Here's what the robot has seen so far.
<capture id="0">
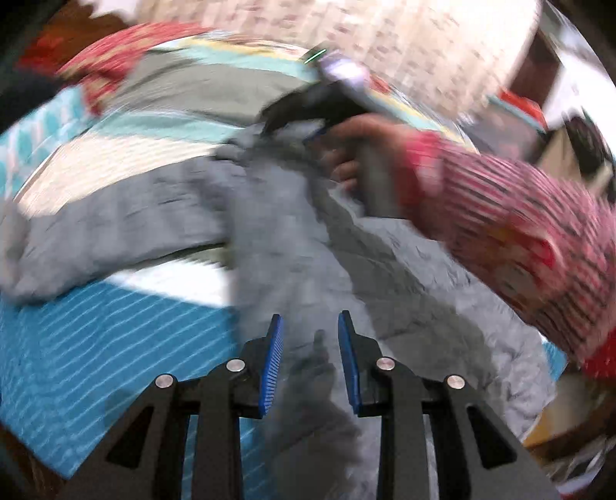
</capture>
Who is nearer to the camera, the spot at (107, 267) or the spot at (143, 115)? spot at (107, 267)
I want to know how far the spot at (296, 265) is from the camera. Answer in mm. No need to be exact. 186
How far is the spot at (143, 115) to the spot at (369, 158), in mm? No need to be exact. 521
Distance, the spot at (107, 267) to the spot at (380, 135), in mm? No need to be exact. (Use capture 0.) 265
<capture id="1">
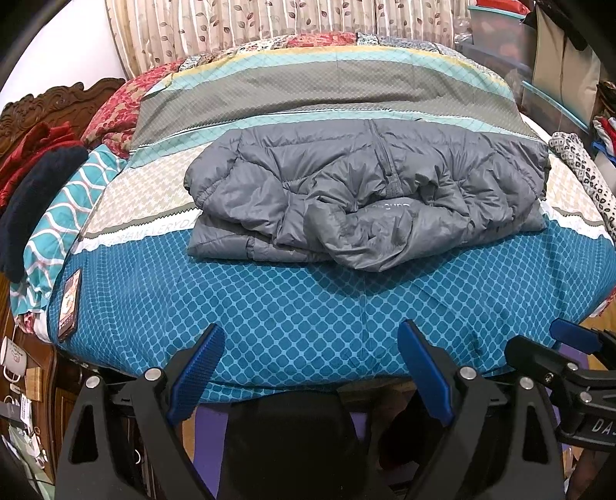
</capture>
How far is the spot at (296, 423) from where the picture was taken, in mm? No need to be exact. 199
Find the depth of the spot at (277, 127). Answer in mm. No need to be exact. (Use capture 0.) 210
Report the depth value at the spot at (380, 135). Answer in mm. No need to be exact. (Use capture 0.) 153
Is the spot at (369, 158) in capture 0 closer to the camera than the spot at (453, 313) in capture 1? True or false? True
